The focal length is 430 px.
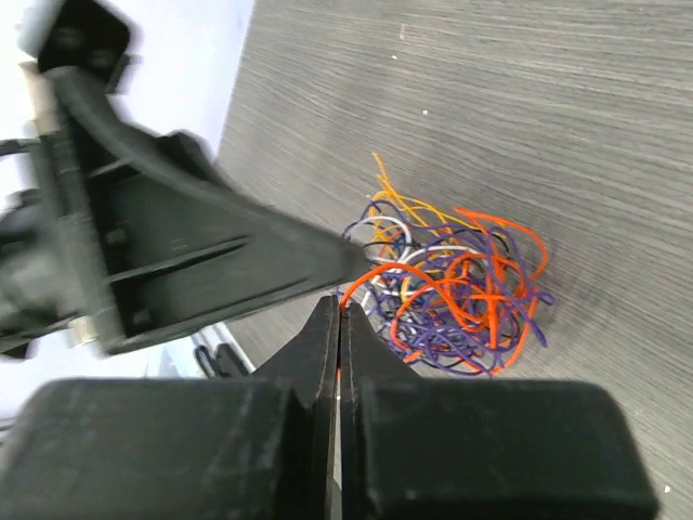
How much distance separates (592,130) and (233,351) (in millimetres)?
393

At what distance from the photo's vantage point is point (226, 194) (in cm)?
14.5

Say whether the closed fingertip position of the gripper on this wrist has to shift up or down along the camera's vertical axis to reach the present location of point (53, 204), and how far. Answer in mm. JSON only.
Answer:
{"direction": "up", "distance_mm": 37}

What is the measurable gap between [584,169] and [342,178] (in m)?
0.182

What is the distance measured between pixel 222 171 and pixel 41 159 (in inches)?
14.25

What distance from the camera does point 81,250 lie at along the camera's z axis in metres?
0.138

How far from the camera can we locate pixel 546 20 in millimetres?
225

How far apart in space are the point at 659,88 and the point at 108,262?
23.6 centimetres

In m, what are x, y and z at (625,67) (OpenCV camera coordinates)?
(0.130, -0.090, 0.197)

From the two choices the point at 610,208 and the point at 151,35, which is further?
the point at 151,35

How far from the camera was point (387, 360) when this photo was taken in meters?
0.091

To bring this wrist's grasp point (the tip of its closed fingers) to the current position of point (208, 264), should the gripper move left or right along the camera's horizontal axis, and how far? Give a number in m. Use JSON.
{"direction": "left", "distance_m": 0.045}

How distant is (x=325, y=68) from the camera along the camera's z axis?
363mm

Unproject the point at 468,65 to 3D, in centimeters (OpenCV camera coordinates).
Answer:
(7.4, -11.9, 25.9)

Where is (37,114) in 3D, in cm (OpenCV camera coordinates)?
(-11.2, -5.2, 15.2)

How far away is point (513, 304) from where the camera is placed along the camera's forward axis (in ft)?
0.713

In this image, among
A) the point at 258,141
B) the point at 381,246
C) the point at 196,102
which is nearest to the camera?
the point at 381,246

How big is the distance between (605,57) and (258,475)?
0.244 m

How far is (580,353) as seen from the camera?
20.8cm

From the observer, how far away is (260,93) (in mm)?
442

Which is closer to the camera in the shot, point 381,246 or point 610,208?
point 610,208

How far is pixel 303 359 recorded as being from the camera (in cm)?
9.2

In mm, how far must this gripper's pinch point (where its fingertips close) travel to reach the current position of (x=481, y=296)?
104

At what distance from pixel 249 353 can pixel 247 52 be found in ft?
1.072

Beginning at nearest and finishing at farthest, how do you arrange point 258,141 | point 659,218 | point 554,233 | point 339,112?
1. point 659,218
2. point 554,233
3. point 339,112
4. point 258,141

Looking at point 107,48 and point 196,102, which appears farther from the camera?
point 196,102

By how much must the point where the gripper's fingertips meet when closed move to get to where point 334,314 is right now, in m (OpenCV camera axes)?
(-0.001, -0.001, -0.021)
